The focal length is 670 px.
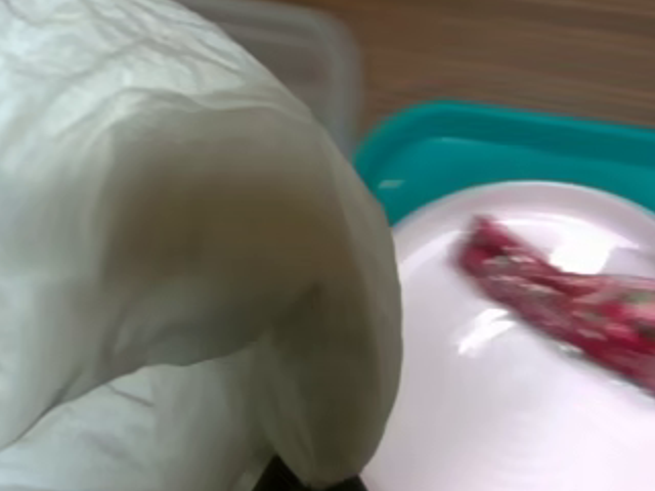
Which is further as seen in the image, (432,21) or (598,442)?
(432,21)

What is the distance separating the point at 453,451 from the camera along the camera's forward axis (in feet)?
1.01

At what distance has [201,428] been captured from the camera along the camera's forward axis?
12.7cm

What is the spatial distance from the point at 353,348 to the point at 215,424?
0.105ft

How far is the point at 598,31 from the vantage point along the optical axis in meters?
0.33

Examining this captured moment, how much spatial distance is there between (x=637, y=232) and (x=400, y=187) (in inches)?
4.23

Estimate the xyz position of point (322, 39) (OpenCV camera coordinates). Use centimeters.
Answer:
(-0.2, -6.9, 22.5)

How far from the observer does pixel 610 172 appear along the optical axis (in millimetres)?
315

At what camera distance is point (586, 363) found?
0.30 m

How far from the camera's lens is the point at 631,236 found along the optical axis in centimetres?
29.6

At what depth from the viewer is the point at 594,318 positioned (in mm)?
288

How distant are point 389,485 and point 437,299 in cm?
8.9

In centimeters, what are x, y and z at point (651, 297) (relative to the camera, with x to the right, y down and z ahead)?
(13.8, 2.2, 28.6)

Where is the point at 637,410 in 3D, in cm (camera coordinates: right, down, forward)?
(14.0, 7.4, 30.1)

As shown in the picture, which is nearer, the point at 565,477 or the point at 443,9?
the point at 565,477

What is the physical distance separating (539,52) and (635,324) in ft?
0.45

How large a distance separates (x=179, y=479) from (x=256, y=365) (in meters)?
0.03

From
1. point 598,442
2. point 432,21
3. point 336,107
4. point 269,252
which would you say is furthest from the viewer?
point 432,21

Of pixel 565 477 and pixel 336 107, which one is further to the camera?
pixel 565 477

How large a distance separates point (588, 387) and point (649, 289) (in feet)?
0.17

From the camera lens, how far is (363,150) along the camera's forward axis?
0.31m

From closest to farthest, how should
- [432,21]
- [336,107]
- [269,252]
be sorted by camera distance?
[269,252] → [336,107] → [432,21]

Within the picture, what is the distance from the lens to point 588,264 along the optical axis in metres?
0.30
